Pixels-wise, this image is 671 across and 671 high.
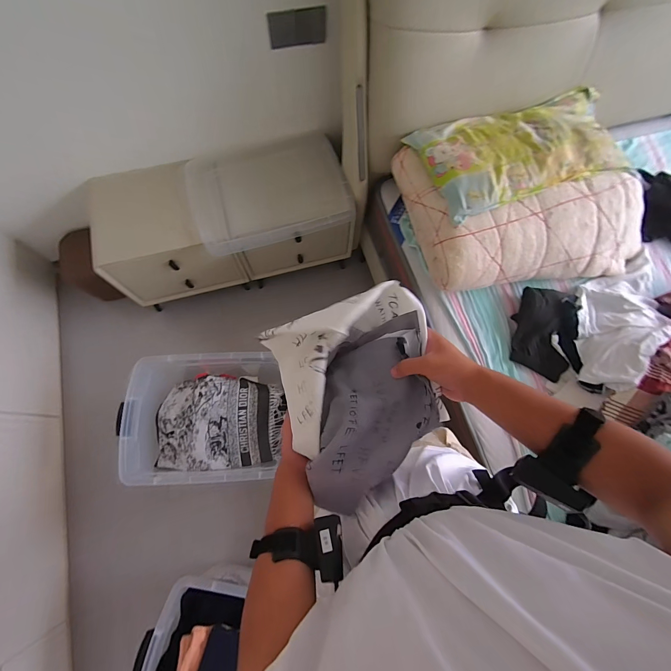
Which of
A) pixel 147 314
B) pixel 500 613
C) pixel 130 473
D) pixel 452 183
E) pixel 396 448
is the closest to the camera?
pixel 500 613

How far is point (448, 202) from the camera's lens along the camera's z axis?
35.23 inches

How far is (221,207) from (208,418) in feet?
2.482

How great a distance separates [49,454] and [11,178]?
1.001 meters

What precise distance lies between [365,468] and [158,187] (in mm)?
1188

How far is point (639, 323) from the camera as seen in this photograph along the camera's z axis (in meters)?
0.976

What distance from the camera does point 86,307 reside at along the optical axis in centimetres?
134.6

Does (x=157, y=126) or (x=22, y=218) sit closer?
(x=22, y=218)

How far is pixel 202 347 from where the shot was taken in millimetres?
1565

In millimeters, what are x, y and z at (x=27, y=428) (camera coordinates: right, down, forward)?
(-1016, 305, 1057)

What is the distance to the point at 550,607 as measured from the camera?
204 millimetres

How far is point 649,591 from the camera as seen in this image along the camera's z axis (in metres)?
0.199

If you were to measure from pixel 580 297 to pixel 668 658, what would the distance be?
1.129 metres

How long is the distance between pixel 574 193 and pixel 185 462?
1467 mm

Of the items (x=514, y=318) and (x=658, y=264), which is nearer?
(x=514, y=318)

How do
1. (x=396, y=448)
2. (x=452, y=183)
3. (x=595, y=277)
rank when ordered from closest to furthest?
(x=396, y=448)
(x=452, y=183)
(x=595, y=277)

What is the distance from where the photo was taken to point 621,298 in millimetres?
1040

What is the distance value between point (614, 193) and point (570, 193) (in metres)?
0.154

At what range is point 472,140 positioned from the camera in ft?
3.048

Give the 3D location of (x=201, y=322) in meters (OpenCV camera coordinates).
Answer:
(-0.635, -0.061, 1.523)

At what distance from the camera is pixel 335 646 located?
0.851ft

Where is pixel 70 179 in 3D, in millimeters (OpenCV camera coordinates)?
(-1096, -647, 1327)

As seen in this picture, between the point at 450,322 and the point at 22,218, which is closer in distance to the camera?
the point at 450,322
